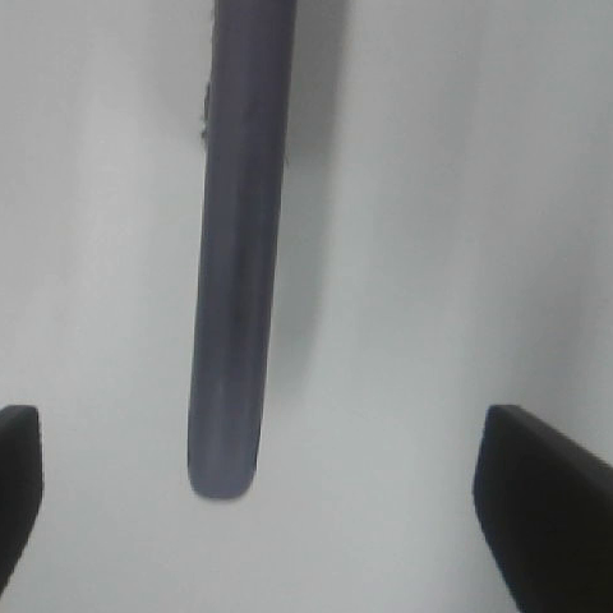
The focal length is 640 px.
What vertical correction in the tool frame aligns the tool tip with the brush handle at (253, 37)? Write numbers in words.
seven centimetres up
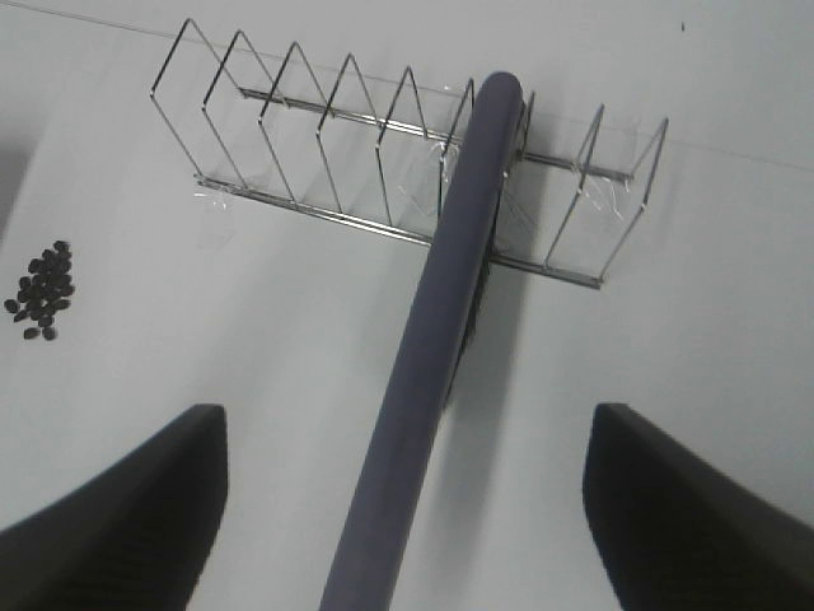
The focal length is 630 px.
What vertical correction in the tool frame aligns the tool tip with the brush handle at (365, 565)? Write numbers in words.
thirteen centimetres down
